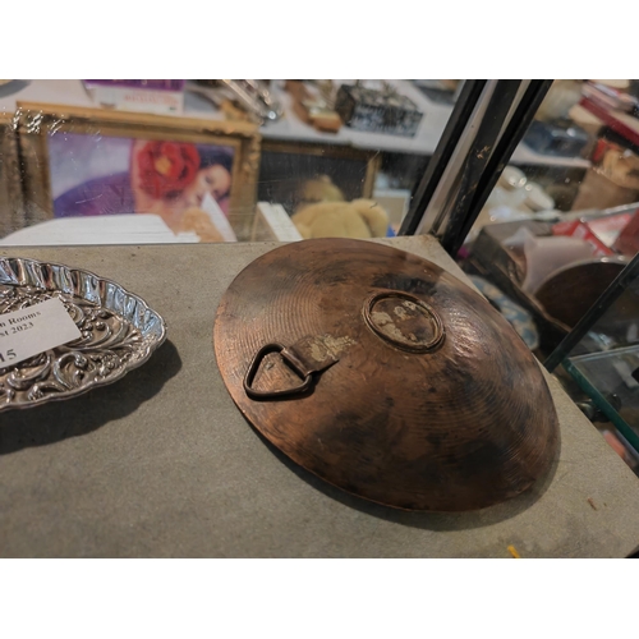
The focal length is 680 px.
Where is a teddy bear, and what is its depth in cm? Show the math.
Pixel: (341, 220)
Opposite edges: (292, 220), (387, 219)
Size in the image = √((387 − 292)² + (220 − 219)²) = 95 px
Real size ≈ 15.8 cm
Depth = focal length × real size ÷ size in the image = 680 × 15.8 ÷ 95 = 113.1 cm
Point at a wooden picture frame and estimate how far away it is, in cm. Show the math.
Pixel: (136, 133)
Opposite edges: (18, 138), (258, 161)
Size in the image = √((258 − 18)² + (161 − 138)²) = 241 px
Real size ≈ 37.7 cm
Depth = focal length × real size ÷ size in the image = 680 × 37.7 ÷ 241 = 106.4 cm
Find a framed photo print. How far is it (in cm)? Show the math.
Pixel: (138, 168)
Opposite edges: (21, 150), (256, 183)
Size in the image = √((256 − 21)² + (183 − 150)²) = 237 px
Real size ≈ 36.4 cm
Depth = focal length × real size ÷ size in the image = 680 × 36.4 ÷ 237 = 104.4 cm
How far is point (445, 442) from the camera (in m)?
0.73
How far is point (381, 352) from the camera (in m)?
0.76
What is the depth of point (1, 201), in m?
0.93
